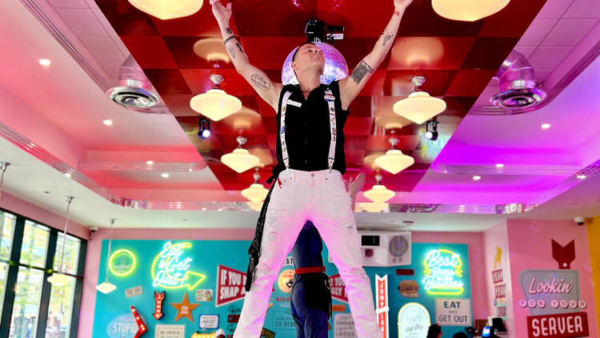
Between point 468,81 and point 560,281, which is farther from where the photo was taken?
point 560,281

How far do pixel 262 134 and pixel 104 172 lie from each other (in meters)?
4.51

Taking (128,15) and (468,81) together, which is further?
(468,81)

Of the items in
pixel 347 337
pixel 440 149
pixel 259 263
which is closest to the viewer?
pixel 259 263

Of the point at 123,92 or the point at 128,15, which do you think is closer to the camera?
the point at 128,15

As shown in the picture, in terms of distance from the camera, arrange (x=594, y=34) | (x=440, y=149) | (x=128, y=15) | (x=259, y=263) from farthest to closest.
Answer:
(x=440, y=149) → (x=594, y=34) → (x=128, y=15) → (x=259, y=263)

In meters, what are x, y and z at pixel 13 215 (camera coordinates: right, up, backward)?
(-5.08, -0.83, -9.74)

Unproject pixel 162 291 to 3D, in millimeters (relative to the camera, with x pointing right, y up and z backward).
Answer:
(-3106, -2746, -12383)

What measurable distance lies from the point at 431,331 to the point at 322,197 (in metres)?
7.52

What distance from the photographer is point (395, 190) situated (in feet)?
33.6

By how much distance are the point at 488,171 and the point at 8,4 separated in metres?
6.89

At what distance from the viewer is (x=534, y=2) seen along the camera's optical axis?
422 centimetres

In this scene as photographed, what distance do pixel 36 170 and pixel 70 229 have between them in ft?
14.0

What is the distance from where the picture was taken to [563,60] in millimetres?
5918

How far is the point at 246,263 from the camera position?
41.2 feet

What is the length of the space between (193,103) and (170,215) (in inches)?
238

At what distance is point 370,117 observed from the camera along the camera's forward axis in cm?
657

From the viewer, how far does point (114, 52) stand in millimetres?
5941

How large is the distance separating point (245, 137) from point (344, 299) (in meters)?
6.16

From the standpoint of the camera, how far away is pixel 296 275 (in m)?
2.87

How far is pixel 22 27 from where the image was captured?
541cm

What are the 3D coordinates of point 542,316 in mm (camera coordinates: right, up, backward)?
(4667, -2846, -10609)

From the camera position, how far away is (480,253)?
12.7 meters
